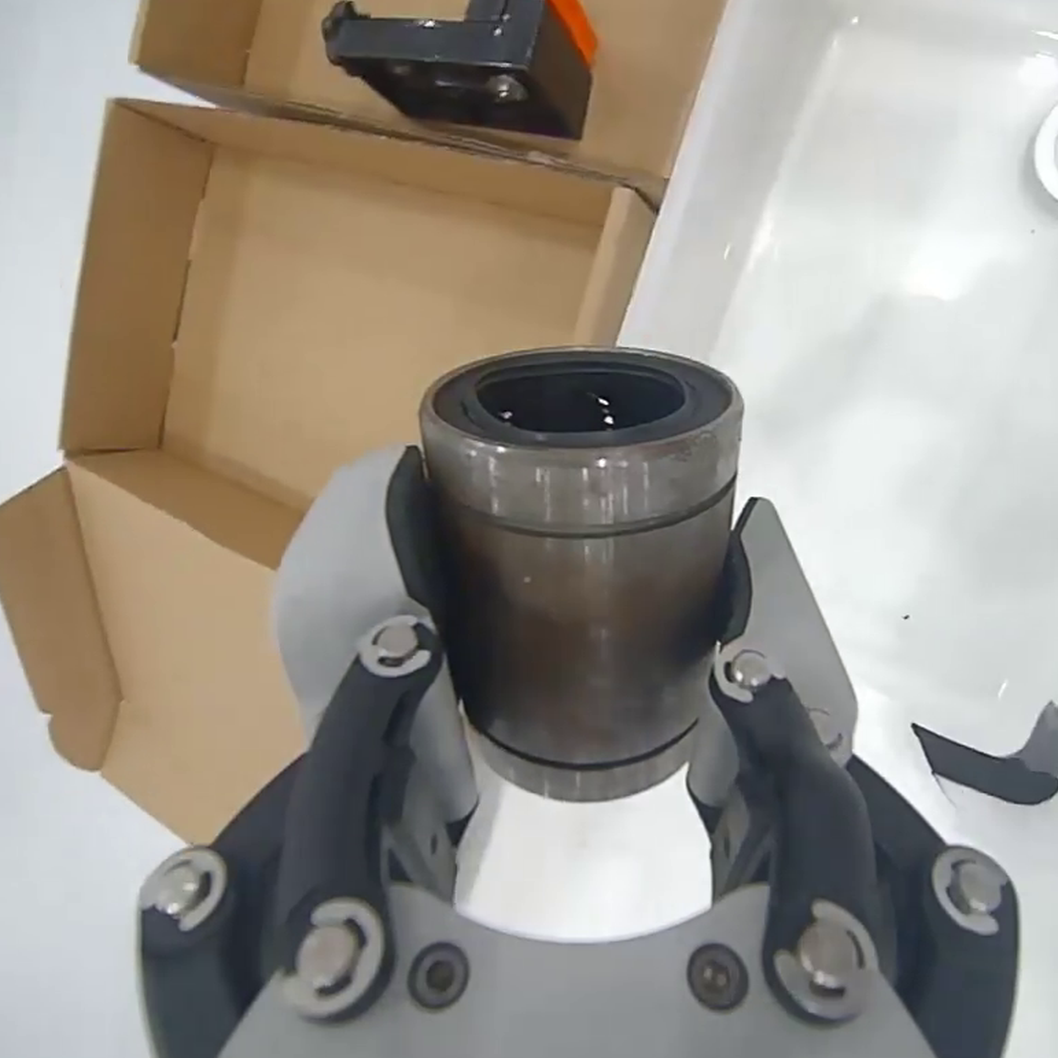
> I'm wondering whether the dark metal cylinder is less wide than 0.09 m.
yes
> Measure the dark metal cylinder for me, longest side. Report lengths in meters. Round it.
The estimate for the length of the dark metal cylinder is 0.08 m.
